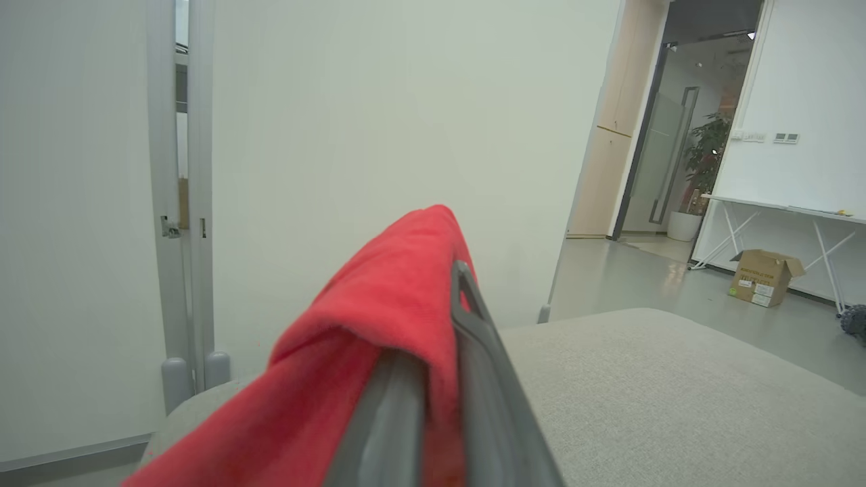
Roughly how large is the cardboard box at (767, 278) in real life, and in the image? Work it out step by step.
Actual span: about 35.4 cm
Endpoints: (758, 305), (776, 253)
Span in the image = sqrt((776 - 758)^2 + (305 - 253)^2) = 55 px
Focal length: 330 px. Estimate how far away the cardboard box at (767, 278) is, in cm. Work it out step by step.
Distance from the camera = focal length * actual span / span in the image = 330 * 35.4 / 55 = 212.4 cm
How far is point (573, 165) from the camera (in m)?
0.98
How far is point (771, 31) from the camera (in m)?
2.40
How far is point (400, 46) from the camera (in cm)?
64.5
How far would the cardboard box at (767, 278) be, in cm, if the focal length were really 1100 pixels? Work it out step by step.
Distance from the camera = focal length * actual span / span in the image = 1100 * 35.4 / 55 = 708.0 cm
